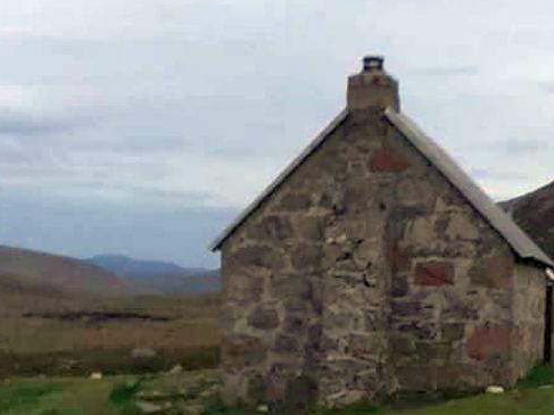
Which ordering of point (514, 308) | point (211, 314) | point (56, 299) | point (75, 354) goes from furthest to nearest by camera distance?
point (56, 299) > point (211, 314) > point (75, 354) > point (514, 308)

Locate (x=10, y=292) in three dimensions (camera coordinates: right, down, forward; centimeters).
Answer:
(-1732, 556, 7192)

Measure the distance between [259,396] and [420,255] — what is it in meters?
3.87

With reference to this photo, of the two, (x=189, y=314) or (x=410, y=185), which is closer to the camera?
(x=410, y=185)

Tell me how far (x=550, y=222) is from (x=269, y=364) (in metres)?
43.8

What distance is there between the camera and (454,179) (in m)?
18.2

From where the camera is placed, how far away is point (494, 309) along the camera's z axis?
1760 cm

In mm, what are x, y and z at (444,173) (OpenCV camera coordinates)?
(2811, -574, 18151)

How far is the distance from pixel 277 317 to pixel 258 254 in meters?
1.19

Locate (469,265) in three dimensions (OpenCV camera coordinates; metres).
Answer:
(3.18, 0.96, 17.85)

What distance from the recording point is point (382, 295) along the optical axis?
18.2m

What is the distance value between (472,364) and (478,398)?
1.40 m

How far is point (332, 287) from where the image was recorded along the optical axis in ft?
59.5

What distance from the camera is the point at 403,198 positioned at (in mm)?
18519

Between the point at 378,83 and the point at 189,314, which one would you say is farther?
the point at 189,314

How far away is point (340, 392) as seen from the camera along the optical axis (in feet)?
58.5

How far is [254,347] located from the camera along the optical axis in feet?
63.7

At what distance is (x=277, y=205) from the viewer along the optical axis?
19435mm

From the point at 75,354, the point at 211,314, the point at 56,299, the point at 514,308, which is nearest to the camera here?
the point at 514,308

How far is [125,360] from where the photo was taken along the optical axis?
106 ft

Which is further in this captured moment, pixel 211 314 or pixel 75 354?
pixel 211 314

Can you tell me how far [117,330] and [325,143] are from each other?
27.6 meters

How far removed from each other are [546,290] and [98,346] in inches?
793
